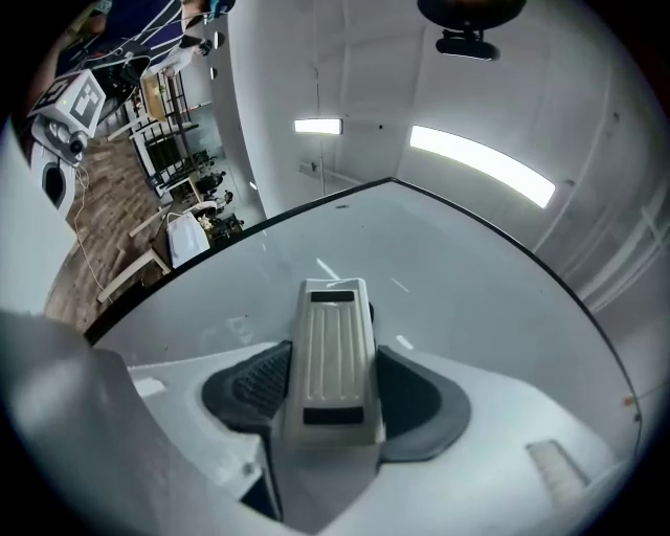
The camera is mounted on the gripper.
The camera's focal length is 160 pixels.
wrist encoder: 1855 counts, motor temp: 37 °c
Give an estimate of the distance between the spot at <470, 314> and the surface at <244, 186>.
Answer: 5.173 m
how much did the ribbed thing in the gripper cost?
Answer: can't tell from the photo
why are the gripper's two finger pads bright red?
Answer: they aren't red, the finger pads are black or dark grey.
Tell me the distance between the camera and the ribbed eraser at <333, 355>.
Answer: 0.088 m
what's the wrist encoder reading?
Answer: 1855 counts
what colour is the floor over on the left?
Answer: brown
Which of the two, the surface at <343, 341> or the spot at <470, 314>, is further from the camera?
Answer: the spot at <470, 314>
